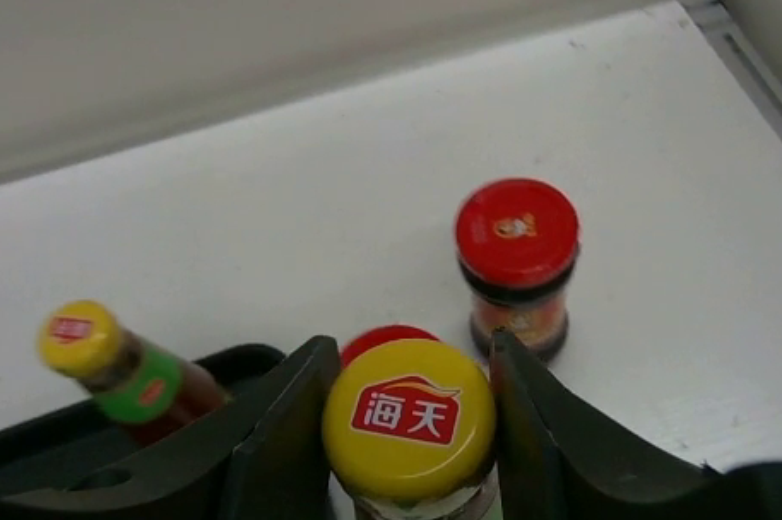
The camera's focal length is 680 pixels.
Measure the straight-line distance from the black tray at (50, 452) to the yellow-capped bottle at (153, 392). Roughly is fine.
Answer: 20 cm
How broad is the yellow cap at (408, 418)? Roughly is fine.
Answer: 3 cm
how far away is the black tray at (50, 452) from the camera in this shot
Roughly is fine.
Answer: 46 cm
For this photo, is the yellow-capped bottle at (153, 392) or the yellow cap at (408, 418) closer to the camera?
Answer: the yellow cap
